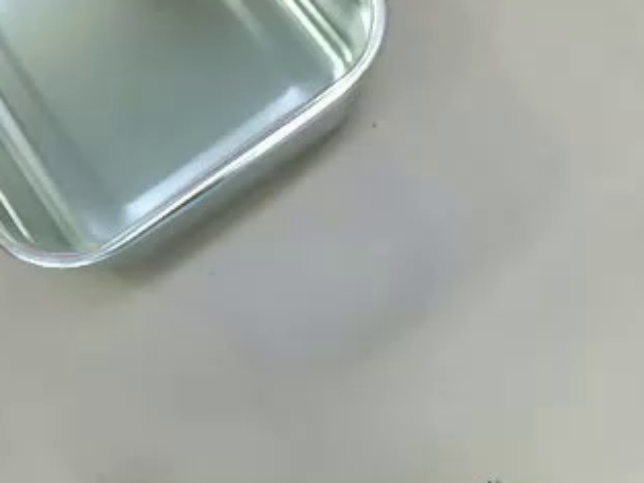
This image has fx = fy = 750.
Find the depth of the surface at column 575, row 416.

Looks like 23.0 cm.

distance the surface at column 130, row 321 and the surface at column 221, row 136

Somewhere around 6.8 cm.

the depth at the surface at column 568, row 218?

Roughly 24.2 cm.

Could you tell me how far apart the surface at column 132, row 434 and the surface at column 568, row 218 really are?

They're about 16.1 cm apart.

Checking: how far is the surface at column 221, row 136 from my camera right now?

Looks like 24.2 cm.

Between the surface at column 525, row 259 and the surface at column 5, row 455, what's the distance?

Estimated: 18.7 cm.

